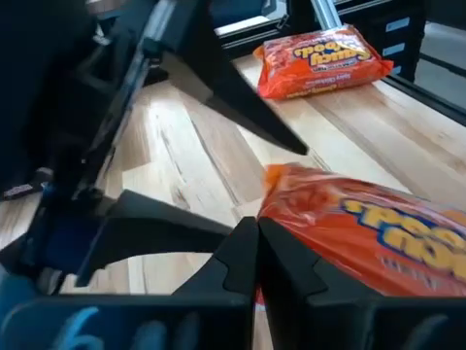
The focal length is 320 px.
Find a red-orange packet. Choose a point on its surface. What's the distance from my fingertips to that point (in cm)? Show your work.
Where the fingertips would meet: at (260, 232), depth ≈ 11.0 cm
Red-orange packet: at (318, 61), depth ≈ 36.8 cm
Ahead = object depth - fingertip depth = 36.8 - 11.0 = 25.8 cm
Right of the fingertips ≈ 9.3 cm
Down from the fingertips ≈ -15.5 cm
Distance = sqrt(ahead^2 + right^2 + down^2) = sqrt(25.8^2 + 9.3^2 + (-15.5)^2) = 31.5 cm
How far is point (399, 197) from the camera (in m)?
0.15
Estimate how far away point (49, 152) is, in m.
0.11
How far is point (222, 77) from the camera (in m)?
0.12
